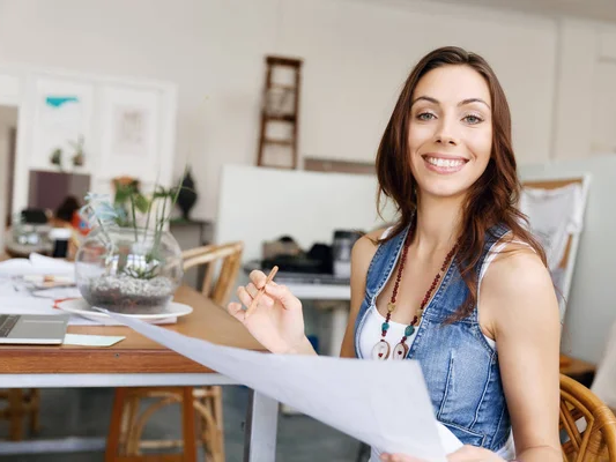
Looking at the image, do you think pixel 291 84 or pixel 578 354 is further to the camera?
pixel 291 84

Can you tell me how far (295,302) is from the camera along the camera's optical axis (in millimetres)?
1095

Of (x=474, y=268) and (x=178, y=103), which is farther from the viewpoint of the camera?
(x=178, y=103)

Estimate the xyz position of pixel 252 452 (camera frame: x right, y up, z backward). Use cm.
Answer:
(-9, -37, -111)

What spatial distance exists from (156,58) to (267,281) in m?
5.94

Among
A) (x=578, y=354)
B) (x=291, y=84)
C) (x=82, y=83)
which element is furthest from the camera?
(x=291, y=84)

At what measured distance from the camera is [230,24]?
22.1ft

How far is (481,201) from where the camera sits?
1.14 meters

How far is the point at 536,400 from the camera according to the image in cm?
92

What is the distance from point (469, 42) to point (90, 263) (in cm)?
672

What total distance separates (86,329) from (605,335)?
2553 millimetres

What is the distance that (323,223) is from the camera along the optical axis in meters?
4.12

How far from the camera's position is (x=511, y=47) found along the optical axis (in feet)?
24.5

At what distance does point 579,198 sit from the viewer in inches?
125

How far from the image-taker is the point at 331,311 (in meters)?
3.95

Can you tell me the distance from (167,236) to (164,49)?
18.1 feet

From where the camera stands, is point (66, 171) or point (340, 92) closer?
point (66, 171)

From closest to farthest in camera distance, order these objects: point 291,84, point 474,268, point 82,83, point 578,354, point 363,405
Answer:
point 363,405, point 474,268, point 578,354, point 82,83, point 291,84

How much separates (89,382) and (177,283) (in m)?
0.43

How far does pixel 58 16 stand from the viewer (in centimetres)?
629

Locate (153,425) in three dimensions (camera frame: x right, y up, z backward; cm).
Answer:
(-72, -90, -312)

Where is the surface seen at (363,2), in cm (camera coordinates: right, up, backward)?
(59, 241, -707)

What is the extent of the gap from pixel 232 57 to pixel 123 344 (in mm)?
5968
